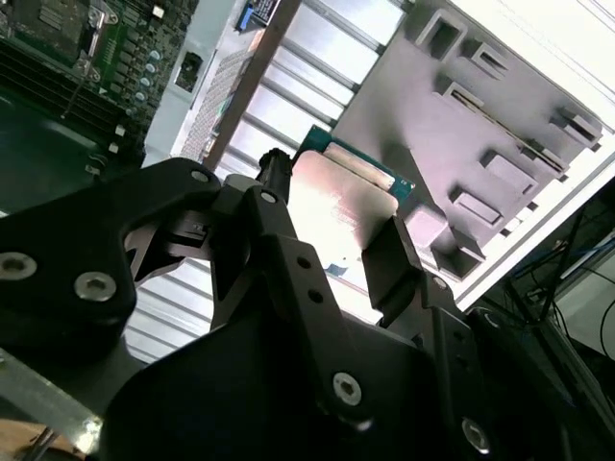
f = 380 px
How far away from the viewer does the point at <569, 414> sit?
Approx. 88 millimetres
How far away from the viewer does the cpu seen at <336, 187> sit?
Approx. 146 millimetres
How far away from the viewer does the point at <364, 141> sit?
Approx. 380 millimetres
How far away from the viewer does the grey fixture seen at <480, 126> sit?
Approx. 364 millimetres
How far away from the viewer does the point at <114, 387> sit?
Approx. 61 millimetres
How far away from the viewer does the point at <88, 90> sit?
Approx. 357 millimetres
